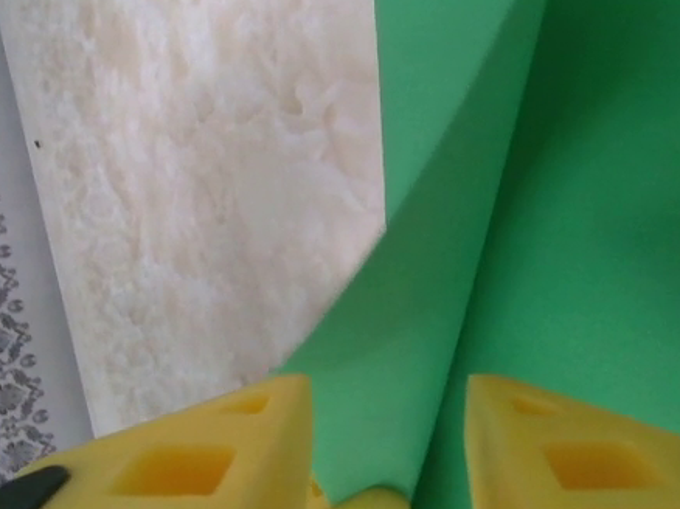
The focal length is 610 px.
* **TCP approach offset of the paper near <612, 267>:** 2.7 cm
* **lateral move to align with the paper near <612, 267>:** 4.2 cm right
